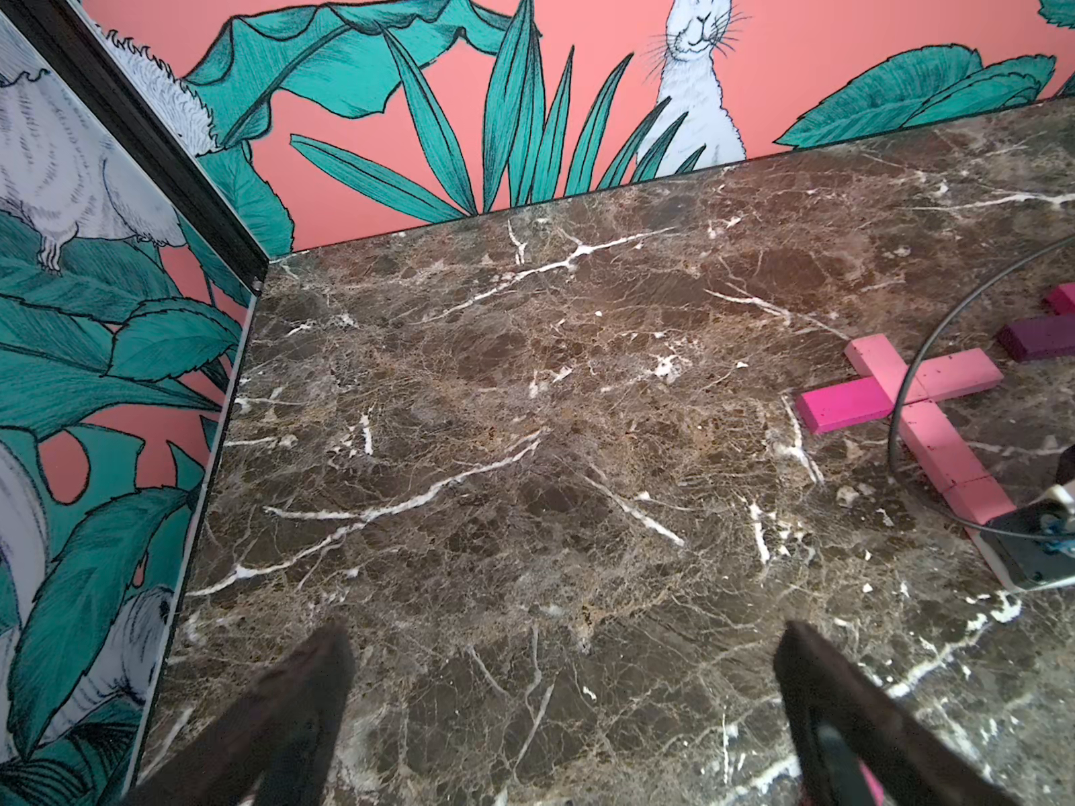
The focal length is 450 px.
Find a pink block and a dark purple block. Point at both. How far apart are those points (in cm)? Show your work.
Pink block: at (848, 404), depth: about 34.4 cm
Dark purple block: at (1045, 337), depth: about 35.8 cm
Difference in the image plane: about 17.3 cm
Depth difference = 35.8 - 34.4 = 1.4 cm
Total distance = sqrt(difference in the image plane^2 + depth difference^2) = sqrt(17.3^2 + 1.4^2) = 17.4 cm
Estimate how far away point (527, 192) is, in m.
0.550
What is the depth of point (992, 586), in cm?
28.7
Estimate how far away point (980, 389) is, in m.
0.351
